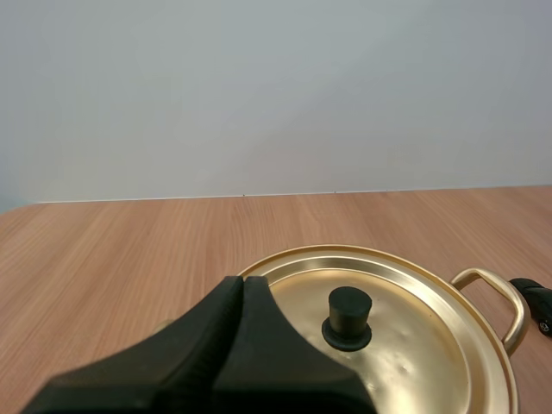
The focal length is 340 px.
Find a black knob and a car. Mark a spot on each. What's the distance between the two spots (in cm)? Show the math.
Black knob: at (346, 329), depth ≈ 17.5 cm
Car: at (537, 295), depth ≈ 29.1 cm
Difference across the image ≈ 19.1 cm
Depth difference = 29.1 − 17.5 = 11.6 cm
Total distance = √(difference across the image² + depth difference²) = √(19.1² + 11.6²) = 22.3 cm
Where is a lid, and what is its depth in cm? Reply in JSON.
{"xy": [434, 357], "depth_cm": 18.1}
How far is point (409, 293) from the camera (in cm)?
23.0
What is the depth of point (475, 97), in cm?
45.5
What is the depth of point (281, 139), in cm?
46.3
